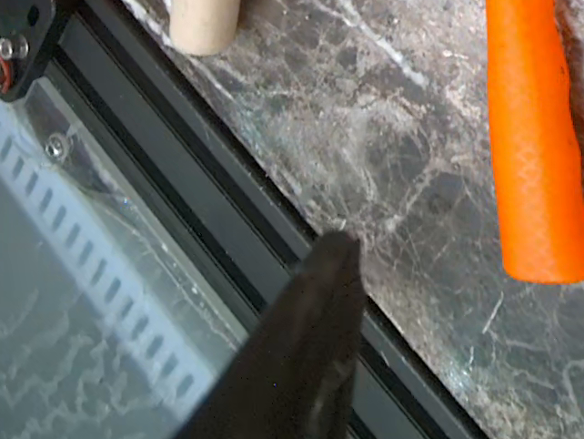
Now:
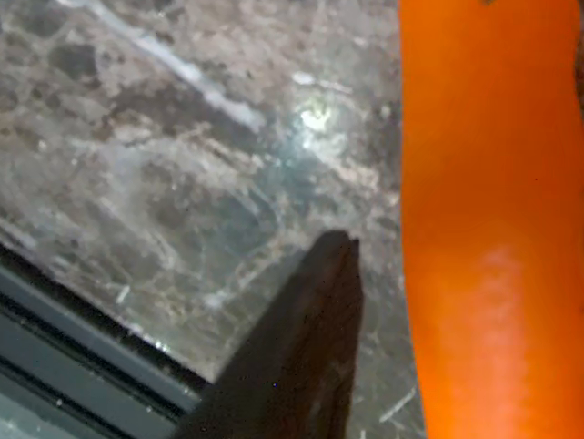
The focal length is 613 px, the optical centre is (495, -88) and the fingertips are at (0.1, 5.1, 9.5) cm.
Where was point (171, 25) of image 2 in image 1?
[392, 31]
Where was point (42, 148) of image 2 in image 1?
[320, 116]
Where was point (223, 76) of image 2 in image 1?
[412, 57]
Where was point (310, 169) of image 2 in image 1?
[448, 111]
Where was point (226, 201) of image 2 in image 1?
[405, 141]
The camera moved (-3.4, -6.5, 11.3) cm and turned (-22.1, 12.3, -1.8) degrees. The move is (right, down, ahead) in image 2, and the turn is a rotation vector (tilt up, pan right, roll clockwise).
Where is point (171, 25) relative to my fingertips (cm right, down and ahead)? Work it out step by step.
In image 1: (392, 31)
Lens distortion: small
With the camera's turn undone = (392, 31) rotated by (22.1, -12.3, 1.8) degrees = (247, -215)
Disparity in y = -215 - 25 = -240 px
Pixels from centre = -215 - (-88) = -127 px
Depth = (focal length * move down - pixels from centre * move ahead) / disparity = (613 * (-6.5) - (-127) * 11.3) / (-240) = (-3984.5 - (-1435.1)) / (-240) = -2549.4 / (-240) = 10.6 cm
Right of the camera ~ -5.6 cm
Down from the camera ~ 1.8 cm
From the fingertips = (right, down, depth) - fingertips = (-5.6, 1.8, 10.6) - (0.1, 5.1, 9.5) = (-5.7, -3.3, 1.1) cm
Would closing now pinch that exact spot? no
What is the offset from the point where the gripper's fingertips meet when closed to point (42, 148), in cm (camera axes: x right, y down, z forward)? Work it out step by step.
In image 1: (320, 116)
Lens distortion: small
With the camera's turn undone = (320, 116) rotated by (22.1, -12.3, 1.8) degrees = (175, -129)
Disparity in y = -129 - 148 = -277 px
Pixels from centre = -129 - (-88) = -41 px
Depth = (focal length * move down - pixels from centre * move ahead) / disparity = (613 * (-6.5) - (-41) * 11.3) / (-277) = (-3984.5 - (-463.3)) / (-277) = -3521.2 / (-277) = 12.7 cm
Right of the camera ~ -9.4 cm
Down from the camera ~ 4.6 cm
From the fingertips = (right, down, depth) - fingertips = (-9.4, 4.6, 12.7) - (0.1, 5.1, 9.5) = (-9.5, -0.5, 3.2) cm
Would closing now pinch that exact spot? no
